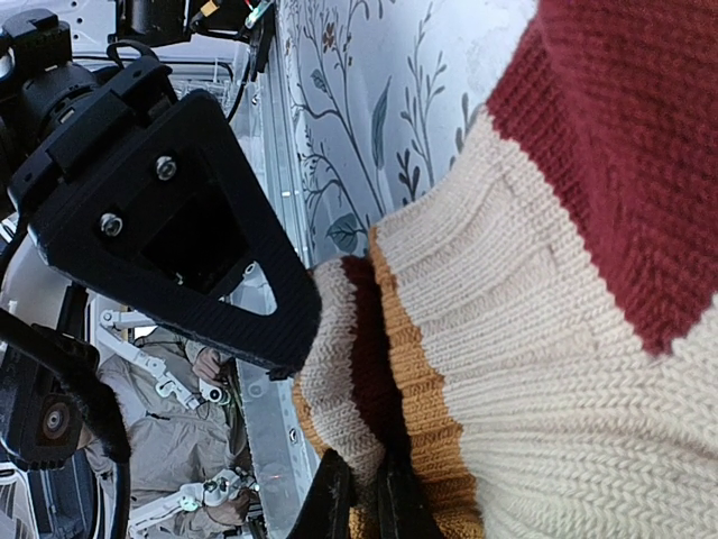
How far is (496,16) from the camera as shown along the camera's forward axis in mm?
64

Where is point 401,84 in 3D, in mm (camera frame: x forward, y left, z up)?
(100, -11, 52)

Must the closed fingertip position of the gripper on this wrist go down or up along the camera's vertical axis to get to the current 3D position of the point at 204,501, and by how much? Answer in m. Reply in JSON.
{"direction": "down", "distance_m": 0.502}

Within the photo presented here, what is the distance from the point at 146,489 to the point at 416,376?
3.362ft

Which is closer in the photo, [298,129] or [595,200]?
[595,200]

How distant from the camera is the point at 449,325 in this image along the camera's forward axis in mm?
69

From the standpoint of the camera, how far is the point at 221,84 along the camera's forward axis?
658 mm

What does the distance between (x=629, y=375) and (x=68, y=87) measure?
203 millimetres

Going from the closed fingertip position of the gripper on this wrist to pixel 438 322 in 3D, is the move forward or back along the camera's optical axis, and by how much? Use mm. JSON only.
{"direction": "back", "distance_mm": 22}

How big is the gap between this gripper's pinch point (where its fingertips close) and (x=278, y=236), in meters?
0.064

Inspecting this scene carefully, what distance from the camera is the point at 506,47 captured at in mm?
63

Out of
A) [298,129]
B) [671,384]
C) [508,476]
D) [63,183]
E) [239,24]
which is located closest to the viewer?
[671,384]

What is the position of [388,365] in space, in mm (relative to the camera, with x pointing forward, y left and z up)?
(90, -7, -24)

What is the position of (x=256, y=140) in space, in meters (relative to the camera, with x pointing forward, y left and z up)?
(0.317, 0.092, 0.111)

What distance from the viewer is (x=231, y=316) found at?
8.7cm

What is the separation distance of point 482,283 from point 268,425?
33.9 cm

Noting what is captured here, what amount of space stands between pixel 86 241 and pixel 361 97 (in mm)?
98

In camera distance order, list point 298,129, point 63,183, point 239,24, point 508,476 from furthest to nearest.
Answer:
point 239,24
point 298,129
point 63,183
point 508,476

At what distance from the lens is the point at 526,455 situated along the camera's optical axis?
0.052 m

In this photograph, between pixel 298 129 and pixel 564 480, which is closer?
pixel 564 480

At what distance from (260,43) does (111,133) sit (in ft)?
0.795

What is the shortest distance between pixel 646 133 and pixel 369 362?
0.241 ft

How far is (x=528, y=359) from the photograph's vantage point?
2.12 inches

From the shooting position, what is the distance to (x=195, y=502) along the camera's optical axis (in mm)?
746

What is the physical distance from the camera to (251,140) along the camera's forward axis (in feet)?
1.114

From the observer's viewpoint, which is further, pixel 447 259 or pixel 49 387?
pixel 49 387

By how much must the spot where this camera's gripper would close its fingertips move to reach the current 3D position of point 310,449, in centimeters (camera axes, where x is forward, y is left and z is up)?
(10.8, 3.0, -5.2)
